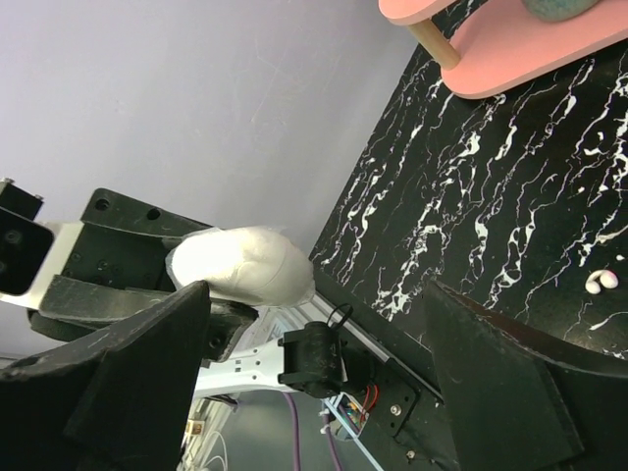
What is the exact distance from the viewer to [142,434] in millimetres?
93

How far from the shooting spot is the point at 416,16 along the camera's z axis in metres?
0.465

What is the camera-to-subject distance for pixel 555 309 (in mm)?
415

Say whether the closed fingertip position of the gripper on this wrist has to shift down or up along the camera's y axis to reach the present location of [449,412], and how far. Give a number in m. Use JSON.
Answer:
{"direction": "down", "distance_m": 0.035}

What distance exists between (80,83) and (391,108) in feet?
1.714

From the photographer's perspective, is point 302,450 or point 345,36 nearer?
point 302,450

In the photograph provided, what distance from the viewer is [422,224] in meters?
0.591

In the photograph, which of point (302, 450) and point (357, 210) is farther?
point (357, 210)

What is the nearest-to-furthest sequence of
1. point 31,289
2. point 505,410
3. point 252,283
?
1. point 505,410
2. point 252,283
3. point 31,289

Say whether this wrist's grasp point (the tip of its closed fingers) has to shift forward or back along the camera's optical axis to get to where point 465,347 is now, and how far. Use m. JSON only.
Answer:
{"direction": "back", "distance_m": 0.044}

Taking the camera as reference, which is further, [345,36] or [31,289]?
[345,36]

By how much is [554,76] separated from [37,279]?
60.9cm

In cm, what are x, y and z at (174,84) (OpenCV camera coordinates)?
(-22.6, -24.4, 60.1)

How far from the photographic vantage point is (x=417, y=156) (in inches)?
25.55

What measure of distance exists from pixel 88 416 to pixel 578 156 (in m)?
0.535

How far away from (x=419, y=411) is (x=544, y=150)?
369 millimetres

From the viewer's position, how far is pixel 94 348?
0.083 m

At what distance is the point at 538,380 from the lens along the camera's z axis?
70 millimetres

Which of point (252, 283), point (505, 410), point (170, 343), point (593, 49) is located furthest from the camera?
point (593, 49)

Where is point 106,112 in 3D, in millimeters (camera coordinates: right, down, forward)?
(-317, -191, 570)

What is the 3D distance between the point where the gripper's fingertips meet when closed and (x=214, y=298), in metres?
0.040

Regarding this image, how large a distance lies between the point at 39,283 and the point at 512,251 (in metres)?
0.474

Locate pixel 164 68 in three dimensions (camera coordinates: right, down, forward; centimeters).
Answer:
(-23.7, -26.4, 58.7)

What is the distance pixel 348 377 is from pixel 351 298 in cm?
16.1

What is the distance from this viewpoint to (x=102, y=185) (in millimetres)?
601

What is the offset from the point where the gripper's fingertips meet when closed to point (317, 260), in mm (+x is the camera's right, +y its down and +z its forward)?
(1, 21, 608)

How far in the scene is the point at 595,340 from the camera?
37.9cm
